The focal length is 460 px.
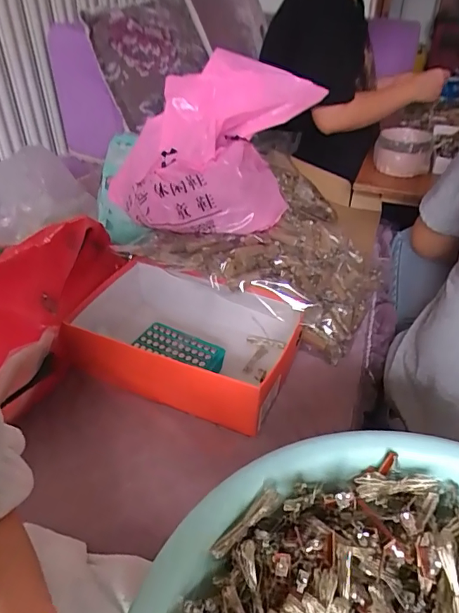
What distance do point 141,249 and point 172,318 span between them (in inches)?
5.24

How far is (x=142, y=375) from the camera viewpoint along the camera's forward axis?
2.055 ft

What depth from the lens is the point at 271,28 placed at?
1397 mm

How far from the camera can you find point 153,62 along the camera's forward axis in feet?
3.75

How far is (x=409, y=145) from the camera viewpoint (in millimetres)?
1012

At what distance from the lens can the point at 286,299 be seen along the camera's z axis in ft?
2.16

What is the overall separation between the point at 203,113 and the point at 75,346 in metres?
0.43

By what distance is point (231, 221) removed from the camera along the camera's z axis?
71.3cm

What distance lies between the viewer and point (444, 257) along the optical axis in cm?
83.4

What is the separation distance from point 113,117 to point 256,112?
65.2 cm

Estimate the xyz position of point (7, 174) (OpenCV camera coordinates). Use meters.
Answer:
(-0.424, -0.253, 0.887)

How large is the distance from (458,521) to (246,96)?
0.64 metres

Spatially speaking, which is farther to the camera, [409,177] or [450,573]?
[409,177]

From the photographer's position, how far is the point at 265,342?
743 mm

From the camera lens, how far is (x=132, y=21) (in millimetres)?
1109

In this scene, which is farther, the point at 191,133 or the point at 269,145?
the point at 269,145

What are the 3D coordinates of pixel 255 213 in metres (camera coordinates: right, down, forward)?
(0.040, -0.142, 0.706)

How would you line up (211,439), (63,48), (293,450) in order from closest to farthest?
(293,450) → (211,439) → (63,48)

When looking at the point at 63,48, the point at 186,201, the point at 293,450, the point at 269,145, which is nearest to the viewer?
the point at 293,450

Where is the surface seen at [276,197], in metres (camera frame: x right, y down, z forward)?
(0.077, -0.178, 0.758)

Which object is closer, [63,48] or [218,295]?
[218,295]

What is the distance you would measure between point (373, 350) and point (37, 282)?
0.54 meters

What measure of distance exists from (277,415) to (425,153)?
72.8 cm
